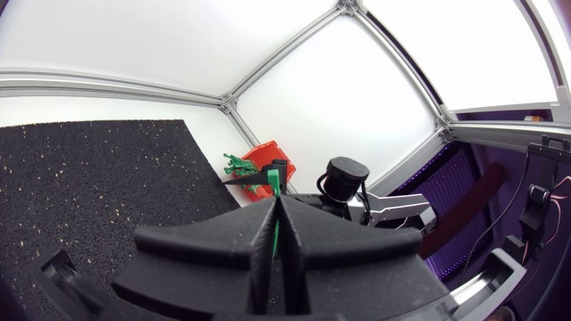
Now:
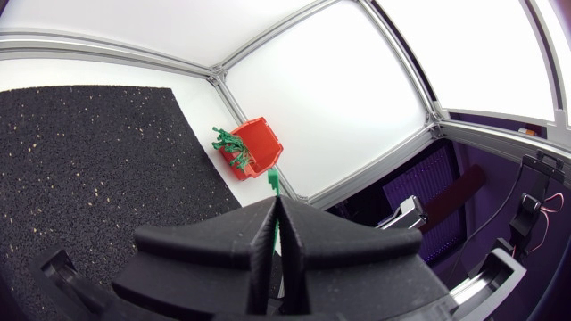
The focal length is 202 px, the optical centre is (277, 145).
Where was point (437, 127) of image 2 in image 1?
[447, 131]
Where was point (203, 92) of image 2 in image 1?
[216, 121]
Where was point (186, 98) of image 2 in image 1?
[198, 128]
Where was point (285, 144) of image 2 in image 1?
[297, 165]
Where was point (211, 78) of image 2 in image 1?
[223, 106]
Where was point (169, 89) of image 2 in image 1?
[182, 120]
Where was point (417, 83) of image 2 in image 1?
[421, 89]
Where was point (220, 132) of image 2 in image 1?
[231, 158]
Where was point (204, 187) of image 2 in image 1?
[218, 209]
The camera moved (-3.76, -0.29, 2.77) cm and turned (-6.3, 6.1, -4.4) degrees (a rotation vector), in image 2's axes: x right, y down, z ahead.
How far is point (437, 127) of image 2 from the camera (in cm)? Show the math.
Match in image 1: (447, 131)
Lens distortion: too large to triangulate
Estimated depth ≈ 67.6 cm
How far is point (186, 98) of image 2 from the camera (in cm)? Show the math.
Match in image 1: (198, 128)
Lens distortion: too large to triangulate
Estimated depth ≈ 56.2 cm
